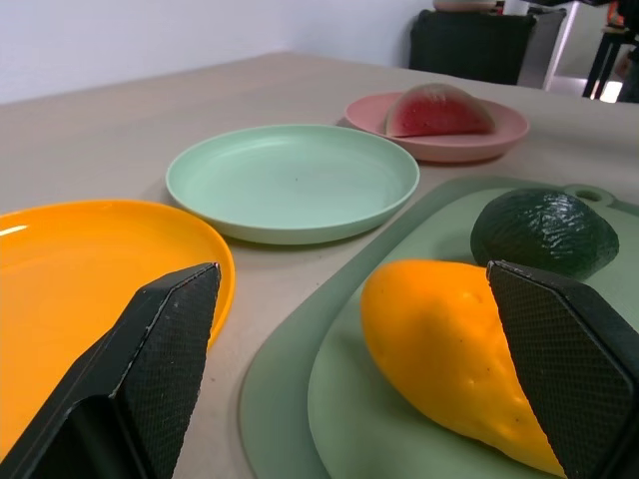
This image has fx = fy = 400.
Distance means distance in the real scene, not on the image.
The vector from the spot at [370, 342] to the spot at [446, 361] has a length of three centimetres.
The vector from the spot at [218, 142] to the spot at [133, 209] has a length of twelve centimetres.
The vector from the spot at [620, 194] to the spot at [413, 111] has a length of nineteen centimetres.
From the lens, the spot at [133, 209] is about twenty-six centimetres away.
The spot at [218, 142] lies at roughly thirty-five centimetres from the camera.
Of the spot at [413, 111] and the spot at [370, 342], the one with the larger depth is the spot at [413, 111].
